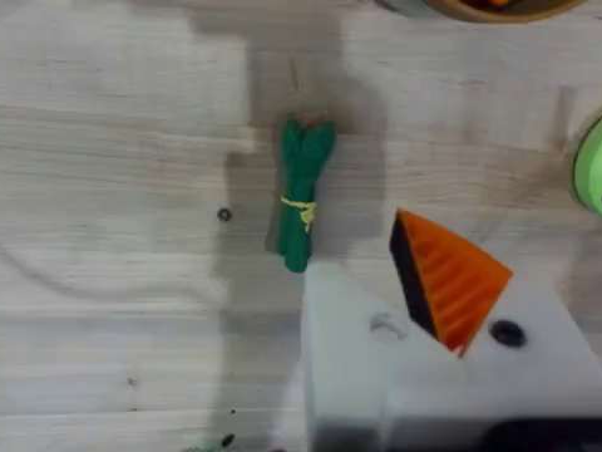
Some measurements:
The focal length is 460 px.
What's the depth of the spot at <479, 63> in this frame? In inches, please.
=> 12.7 inches
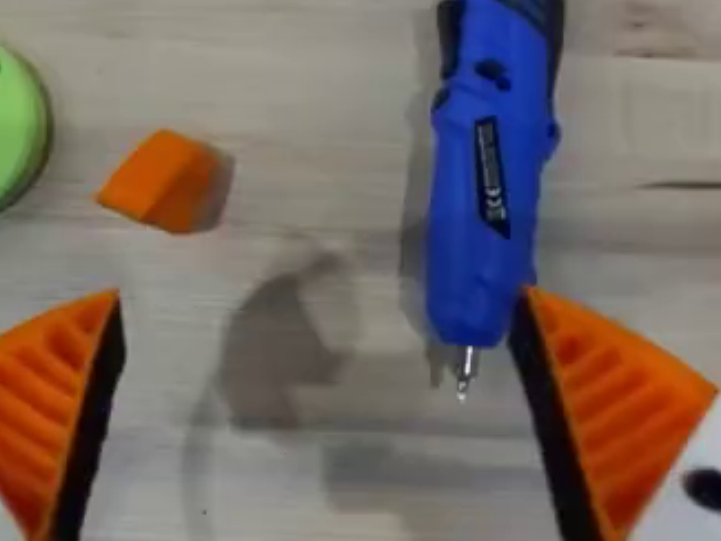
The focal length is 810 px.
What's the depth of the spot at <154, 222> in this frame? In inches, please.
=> 12.1 inches
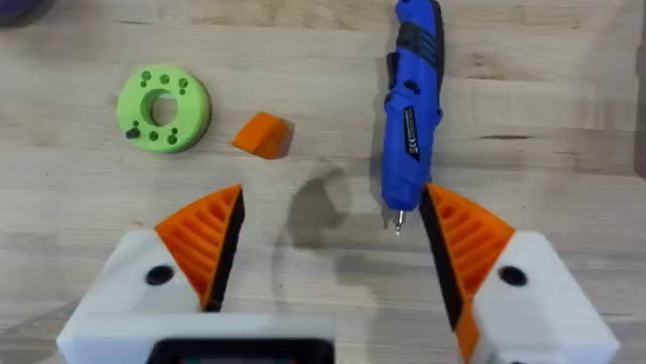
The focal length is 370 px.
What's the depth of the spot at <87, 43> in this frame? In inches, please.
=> 15.5 inches
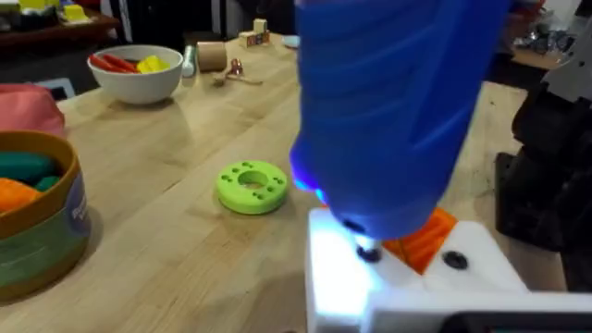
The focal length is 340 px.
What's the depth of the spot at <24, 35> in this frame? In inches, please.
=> 46.4 inches
